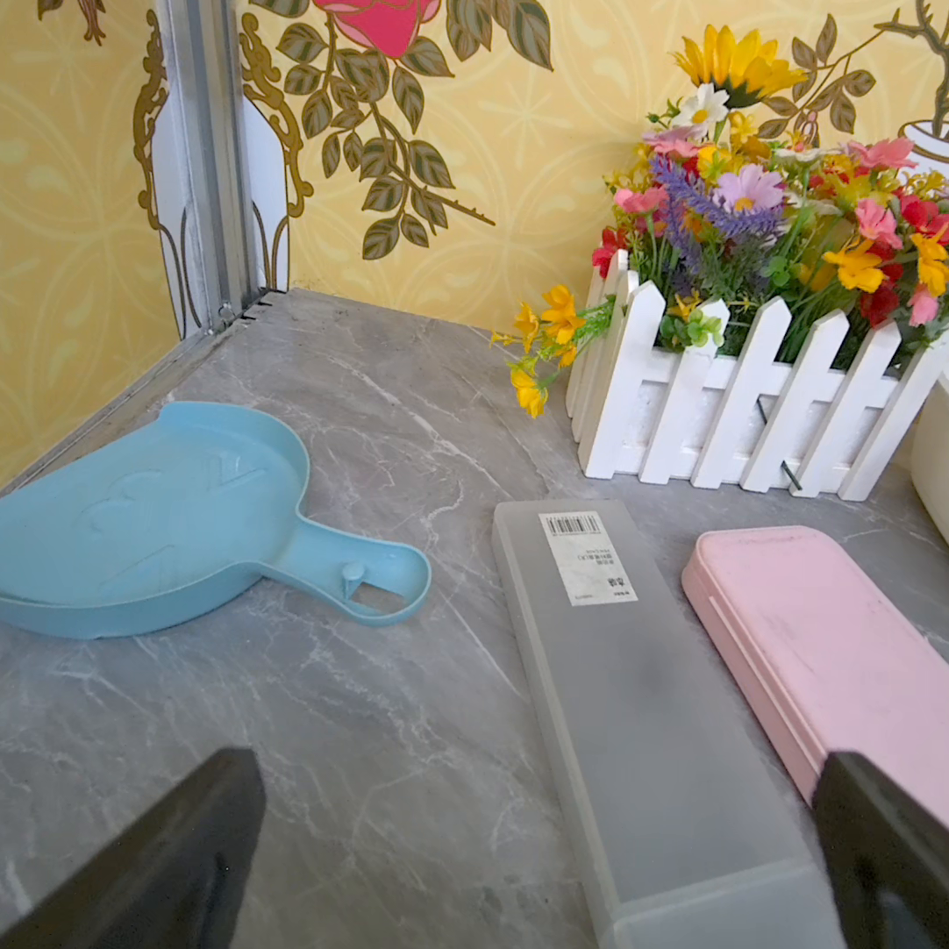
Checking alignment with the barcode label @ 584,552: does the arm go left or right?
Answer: right
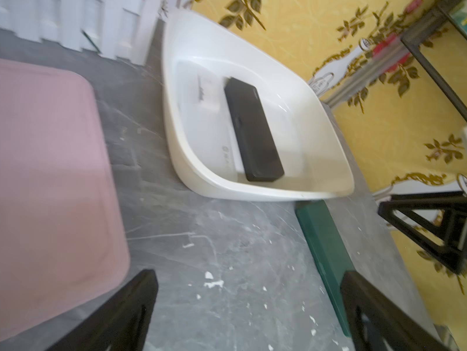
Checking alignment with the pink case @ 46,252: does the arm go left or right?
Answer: left
